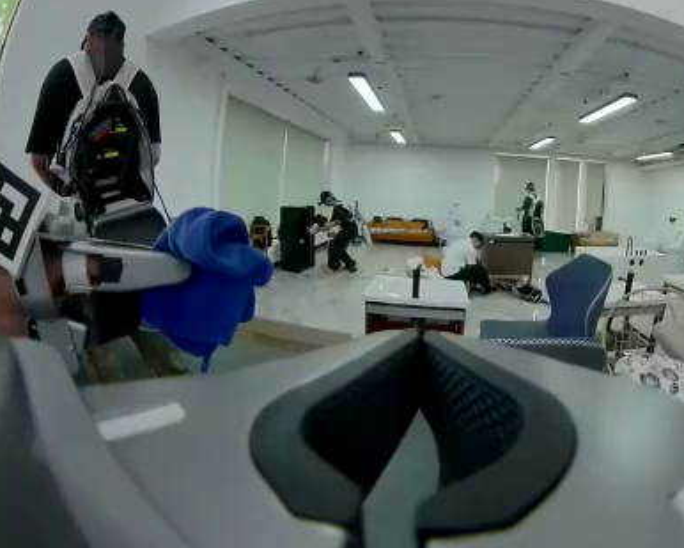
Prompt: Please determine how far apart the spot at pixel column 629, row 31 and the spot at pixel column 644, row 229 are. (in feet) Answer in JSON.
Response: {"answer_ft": 16.0}

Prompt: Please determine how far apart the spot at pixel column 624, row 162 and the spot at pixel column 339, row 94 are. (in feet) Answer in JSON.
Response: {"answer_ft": 19.0}

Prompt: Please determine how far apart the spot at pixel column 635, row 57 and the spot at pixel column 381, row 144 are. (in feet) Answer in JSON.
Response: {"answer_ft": 14.9}

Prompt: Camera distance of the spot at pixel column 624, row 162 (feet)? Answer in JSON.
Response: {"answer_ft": 10.1}

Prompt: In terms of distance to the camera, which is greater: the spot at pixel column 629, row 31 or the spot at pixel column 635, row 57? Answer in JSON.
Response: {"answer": "spot at pixel column 635, row 57"}

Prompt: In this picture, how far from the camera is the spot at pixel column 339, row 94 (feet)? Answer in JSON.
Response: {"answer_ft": 12.3}

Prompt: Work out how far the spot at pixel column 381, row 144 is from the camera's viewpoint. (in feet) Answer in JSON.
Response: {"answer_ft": 16.5}

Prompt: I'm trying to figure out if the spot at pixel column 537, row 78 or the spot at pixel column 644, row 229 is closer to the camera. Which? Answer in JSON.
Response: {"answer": "spot at pixel column 537, row 78"}

